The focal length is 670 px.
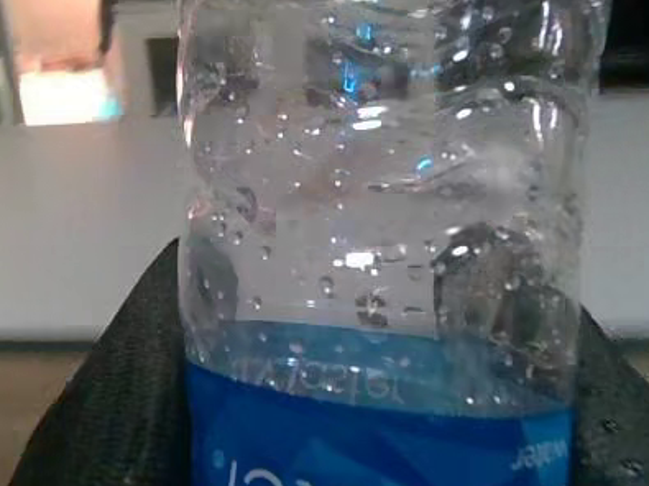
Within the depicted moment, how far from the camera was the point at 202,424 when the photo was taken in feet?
0.216

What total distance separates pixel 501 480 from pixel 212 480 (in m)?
0.027

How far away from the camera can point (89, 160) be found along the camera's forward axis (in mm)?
791

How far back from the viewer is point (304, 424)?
62mm

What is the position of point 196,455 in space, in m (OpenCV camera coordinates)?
(-0.013, 0.021, 0.066)

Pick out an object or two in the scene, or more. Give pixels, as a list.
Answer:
- clear plastic bottle (383, 204)

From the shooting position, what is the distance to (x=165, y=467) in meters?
0.064

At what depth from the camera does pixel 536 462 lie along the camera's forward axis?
0.210 ft

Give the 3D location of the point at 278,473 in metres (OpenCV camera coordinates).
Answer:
(-0.004, 0.021, 0.062)

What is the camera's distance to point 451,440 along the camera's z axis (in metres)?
0.062

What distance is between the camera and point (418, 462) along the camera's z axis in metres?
0.061

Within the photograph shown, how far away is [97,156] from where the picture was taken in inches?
31.54
